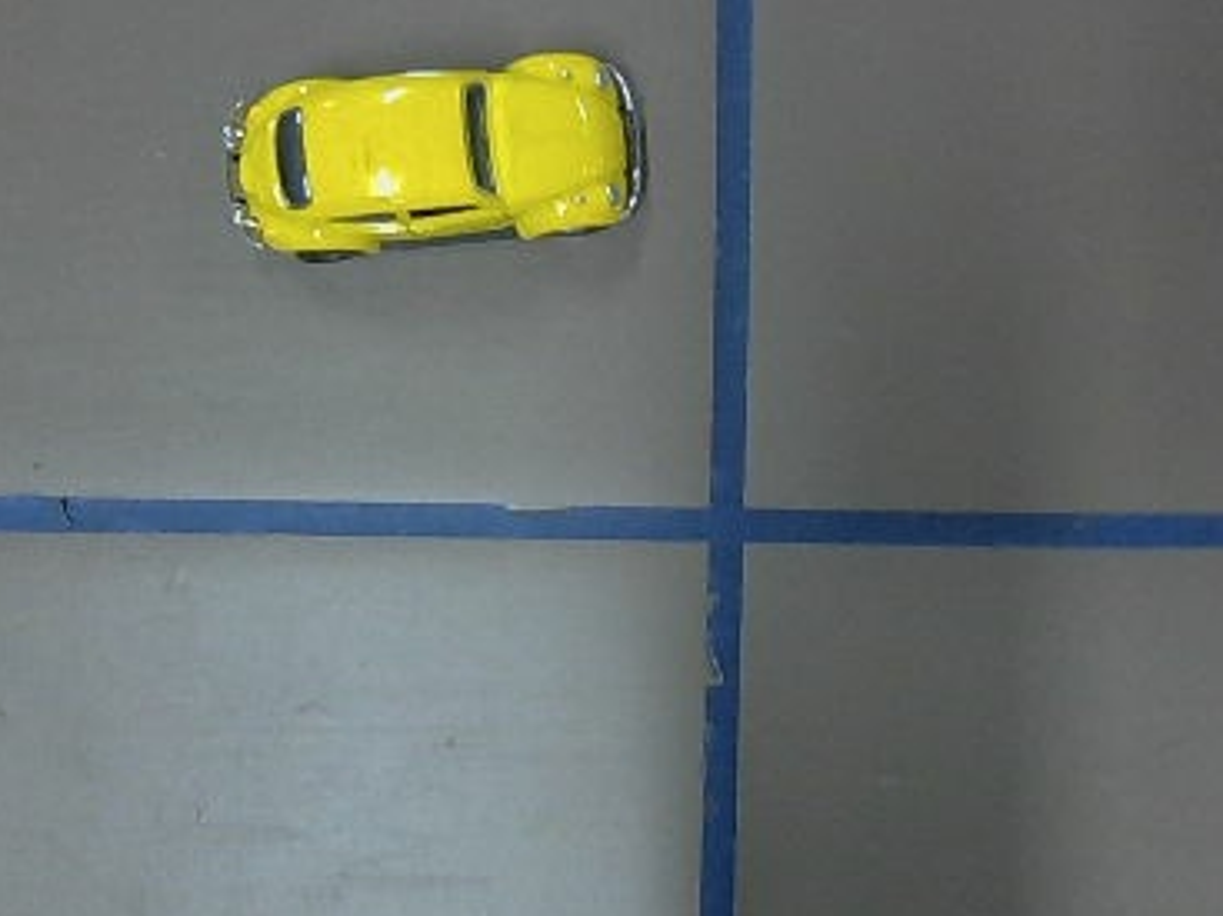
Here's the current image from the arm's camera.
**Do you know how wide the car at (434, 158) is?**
43mm

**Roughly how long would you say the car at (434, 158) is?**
111mm

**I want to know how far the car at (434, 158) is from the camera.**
406mm

